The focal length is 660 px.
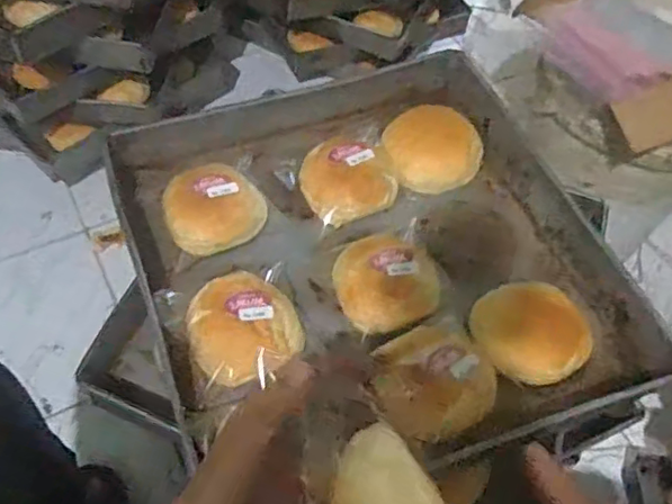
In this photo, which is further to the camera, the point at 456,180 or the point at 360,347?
the point at 456,180

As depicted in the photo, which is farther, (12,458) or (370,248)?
(370,248)

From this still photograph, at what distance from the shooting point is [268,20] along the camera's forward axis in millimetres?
1295

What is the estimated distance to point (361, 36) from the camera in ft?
4.029

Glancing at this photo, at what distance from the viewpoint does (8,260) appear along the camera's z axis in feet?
3.428

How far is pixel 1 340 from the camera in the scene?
0.976 meters

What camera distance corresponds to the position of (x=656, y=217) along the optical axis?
3.459ft

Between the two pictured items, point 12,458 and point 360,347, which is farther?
point 360,347

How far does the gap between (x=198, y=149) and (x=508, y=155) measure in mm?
326

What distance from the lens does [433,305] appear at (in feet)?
2.015

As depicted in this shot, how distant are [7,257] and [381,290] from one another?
0.735 meters

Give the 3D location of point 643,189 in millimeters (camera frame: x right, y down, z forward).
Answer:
(433, -89, 967)

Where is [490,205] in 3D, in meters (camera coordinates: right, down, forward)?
(0.155, -0.048, 0.681)

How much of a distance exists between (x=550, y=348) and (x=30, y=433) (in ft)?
1.421

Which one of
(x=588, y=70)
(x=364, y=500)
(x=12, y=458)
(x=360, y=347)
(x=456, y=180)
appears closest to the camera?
(x=364, y=500)

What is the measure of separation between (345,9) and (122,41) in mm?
409

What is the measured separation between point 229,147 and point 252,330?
0.235 meters

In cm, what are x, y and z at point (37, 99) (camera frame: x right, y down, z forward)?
(-46.2, -23.6, 99.7)

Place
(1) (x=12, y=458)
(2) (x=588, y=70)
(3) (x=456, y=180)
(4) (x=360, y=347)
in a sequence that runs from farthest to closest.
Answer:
(2) (x=588, y=70)
(3) (x=456, y=180)
(4) (x=360, y=347)
(1) (x=12, y=458)

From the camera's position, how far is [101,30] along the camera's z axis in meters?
0.955

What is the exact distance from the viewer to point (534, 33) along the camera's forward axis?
0.861 metres

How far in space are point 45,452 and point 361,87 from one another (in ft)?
1.588

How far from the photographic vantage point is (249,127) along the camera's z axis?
0.716 m
